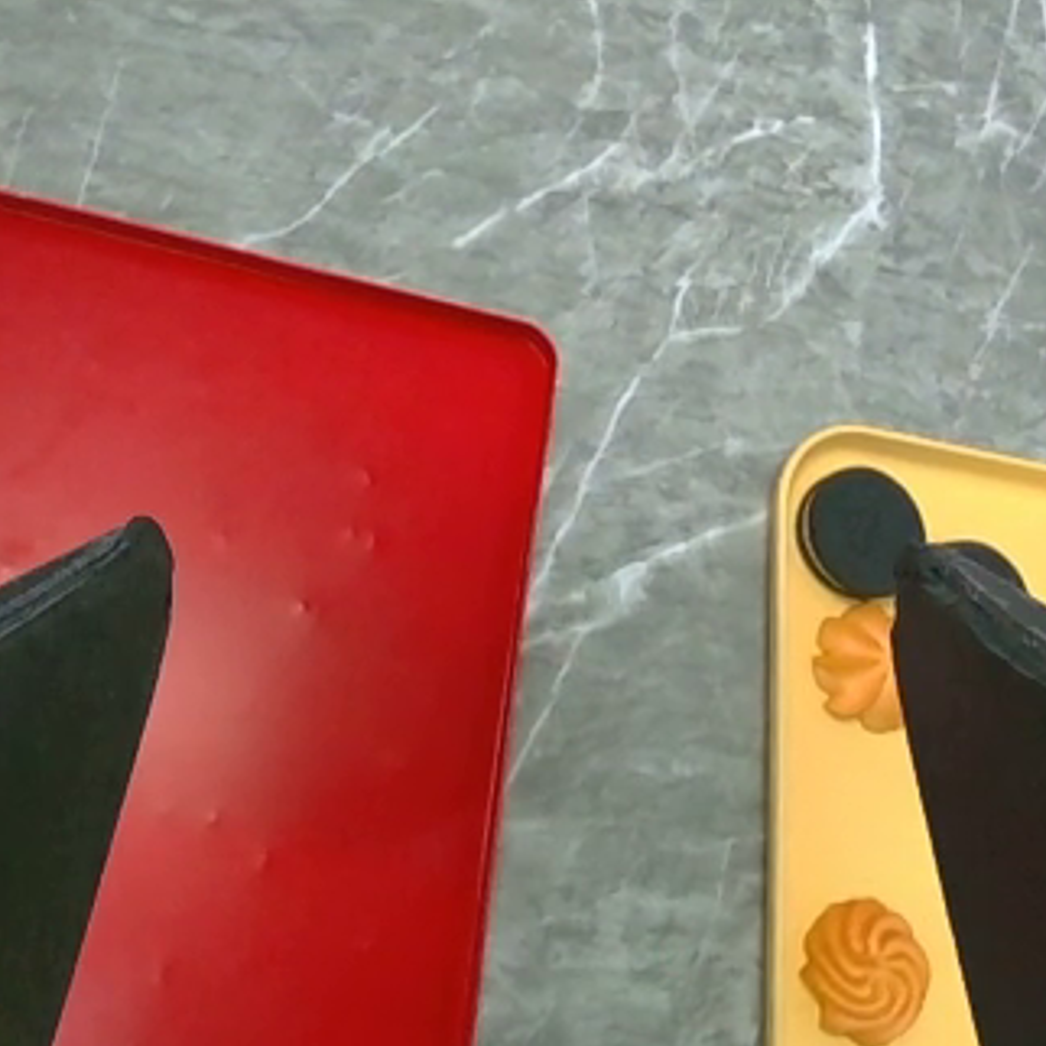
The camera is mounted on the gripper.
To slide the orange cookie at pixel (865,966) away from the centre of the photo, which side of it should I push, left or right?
Left
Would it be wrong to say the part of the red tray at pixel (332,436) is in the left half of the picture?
No
